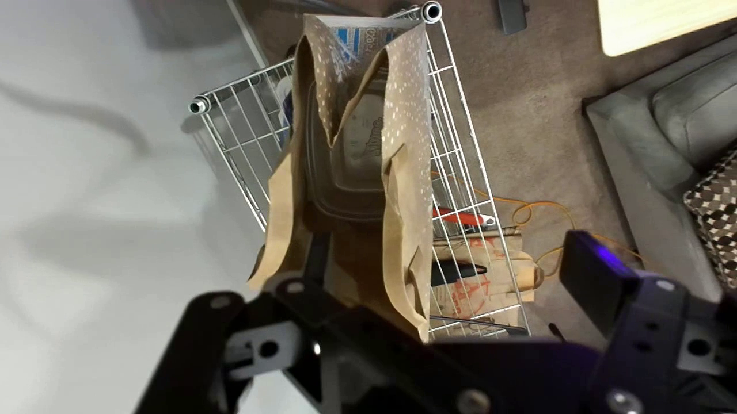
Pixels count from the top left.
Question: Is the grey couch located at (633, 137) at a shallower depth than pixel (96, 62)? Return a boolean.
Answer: false

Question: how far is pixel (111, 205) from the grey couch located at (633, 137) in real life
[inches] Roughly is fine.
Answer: ~57 in

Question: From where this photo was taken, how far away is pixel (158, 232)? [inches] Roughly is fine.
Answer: ~27 in

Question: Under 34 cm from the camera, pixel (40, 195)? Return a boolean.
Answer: false

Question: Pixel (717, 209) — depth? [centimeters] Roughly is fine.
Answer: ~111 cm

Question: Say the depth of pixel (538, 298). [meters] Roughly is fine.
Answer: ~2.03 m

